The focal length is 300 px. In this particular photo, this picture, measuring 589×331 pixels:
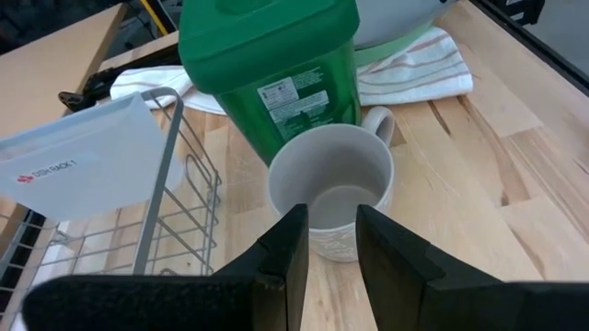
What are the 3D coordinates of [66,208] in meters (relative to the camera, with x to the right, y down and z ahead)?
(-0.257, 0.044, 0.329)

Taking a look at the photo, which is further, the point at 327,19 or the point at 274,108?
the point at 274,108

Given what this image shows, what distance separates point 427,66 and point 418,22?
0.056m

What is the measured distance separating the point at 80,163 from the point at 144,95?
9.0 cm

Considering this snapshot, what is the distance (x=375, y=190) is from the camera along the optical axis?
0.982 ft

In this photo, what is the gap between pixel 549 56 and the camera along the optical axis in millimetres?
352

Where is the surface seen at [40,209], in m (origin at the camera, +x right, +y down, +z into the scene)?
(-0.284, 0.045, 0.326)

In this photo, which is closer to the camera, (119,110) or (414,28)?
(119,110)

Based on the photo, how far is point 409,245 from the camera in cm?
7.3

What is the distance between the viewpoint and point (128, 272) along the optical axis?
352mm

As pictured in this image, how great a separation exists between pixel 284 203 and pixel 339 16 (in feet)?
0.507

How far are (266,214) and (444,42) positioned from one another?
13.07 inches

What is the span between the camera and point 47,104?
28.47 inches

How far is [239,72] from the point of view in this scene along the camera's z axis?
0.206 metres

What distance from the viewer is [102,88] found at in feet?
2.098

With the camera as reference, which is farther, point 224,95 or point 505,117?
point 505,117

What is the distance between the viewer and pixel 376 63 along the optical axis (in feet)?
1.362
